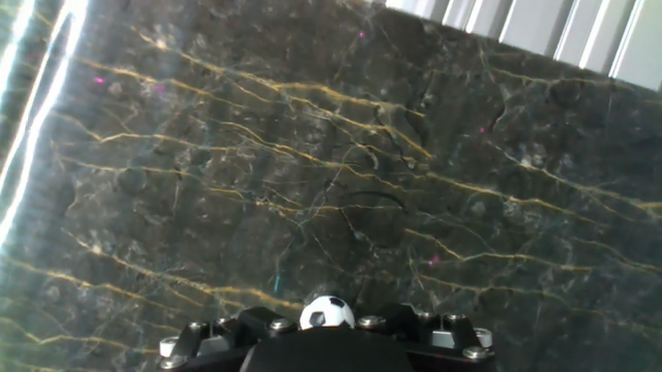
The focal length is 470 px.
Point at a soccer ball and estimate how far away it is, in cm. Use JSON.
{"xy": [327, 313], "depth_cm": 28.8}
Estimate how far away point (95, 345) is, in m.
0.33
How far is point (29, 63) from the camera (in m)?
0.32
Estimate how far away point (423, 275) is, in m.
0.32
